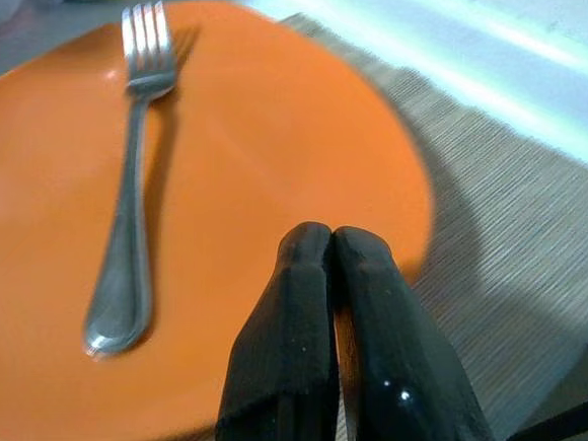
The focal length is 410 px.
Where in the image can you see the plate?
[270,175]

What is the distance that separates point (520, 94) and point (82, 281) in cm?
20.7

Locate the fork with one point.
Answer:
[133, 175]

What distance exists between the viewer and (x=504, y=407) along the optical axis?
0.401ft

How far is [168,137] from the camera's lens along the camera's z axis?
0.658 feet

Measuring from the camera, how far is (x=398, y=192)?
16.3 cm

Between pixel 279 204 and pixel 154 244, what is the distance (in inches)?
2.07

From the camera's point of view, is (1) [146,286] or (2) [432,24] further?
(2) [432,24]

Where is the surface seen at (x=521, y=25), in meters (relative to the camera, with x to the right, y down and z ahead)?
(0.103, -0.088, 0.183)

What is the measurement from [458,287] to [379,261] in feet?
0.253

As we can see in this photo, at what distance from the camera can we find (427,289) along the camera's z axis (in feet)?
0.478

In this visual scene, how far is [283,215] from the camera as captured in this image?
0.541ft

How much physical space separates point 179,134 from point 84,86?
0.067m

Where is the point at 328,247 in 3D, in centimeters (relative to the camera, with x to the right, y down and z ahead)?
(0.8, 0.6, 9.3)

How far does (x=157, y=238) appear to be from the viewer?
0.165m

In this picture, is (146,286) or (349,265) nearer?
(349,265)

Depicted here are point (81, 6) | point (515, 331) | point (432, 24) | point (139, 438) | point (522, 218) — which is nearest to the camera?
point (139, 438)

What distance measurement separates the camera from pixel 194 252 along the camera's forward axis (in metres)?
0.160

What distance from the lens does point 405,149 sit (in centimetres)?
17.6
